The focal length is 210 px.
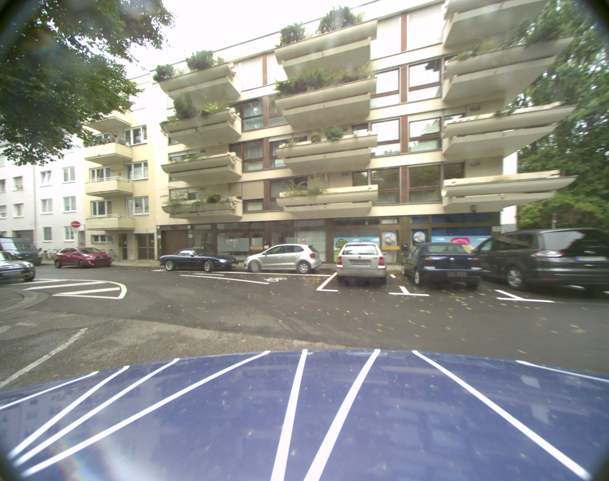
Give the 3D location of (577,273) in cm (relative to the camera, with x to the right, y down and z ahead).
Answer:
(634, 72, 500)

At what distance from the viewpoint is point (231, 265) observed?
11.4m

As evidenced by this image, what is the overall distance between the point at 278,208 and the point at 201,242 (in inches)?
284

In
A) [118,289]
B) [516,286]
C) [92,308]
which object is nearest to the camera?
[92,308]

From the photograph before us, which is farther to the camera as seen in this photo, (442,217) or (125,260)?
(125,260)

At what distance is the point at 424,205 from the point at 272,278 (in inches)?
346

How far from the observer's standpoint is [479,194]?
30.7ft

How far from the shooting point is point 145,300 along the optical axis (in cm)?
631

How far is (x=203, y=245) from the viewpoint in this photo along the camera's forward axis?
55.5ft

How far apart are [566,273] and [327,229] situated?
9480 mm

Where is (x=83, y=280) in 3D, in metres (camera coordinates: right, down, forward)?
(-10.55, 1.76, 10.14)

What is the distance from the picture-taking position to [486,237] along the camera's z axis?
1090 centimetres

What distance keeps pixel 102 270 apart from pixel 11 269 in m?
5.30

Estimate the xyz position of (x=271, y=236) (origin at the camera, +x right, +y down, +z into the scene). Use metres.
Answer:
(-2.28, -0.43, 14.12)

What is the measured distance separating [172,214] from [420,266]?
571 inches

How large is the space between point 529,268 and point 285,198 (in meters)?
10.0

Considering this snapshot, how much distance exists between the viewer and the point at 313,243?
44.1ft

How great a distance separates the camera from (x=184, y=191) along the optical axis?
632 inches

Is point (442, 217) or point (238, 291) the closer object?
point (238, 291)

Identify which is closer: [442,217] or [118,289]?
[118,289]

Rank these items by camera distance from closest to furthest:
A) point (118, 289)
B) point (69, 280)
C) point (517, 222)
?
point (118, 289)
point (69, 280)
point (517, 222)

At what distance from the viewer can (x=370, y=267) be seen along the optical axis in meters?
6.61

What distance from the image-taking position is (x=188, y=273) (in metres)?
11.9
